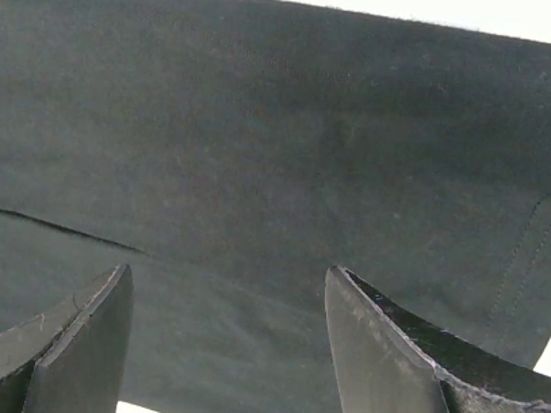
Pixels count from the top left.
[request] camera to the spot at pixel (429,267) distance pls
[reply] About 19.5 centimeters from the camera.
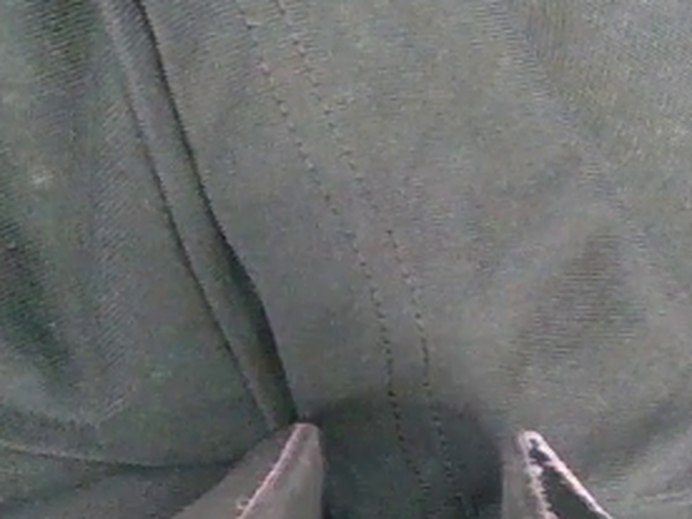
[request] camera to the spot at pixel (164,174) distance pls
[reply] About 13.3 centimeters from the camera.
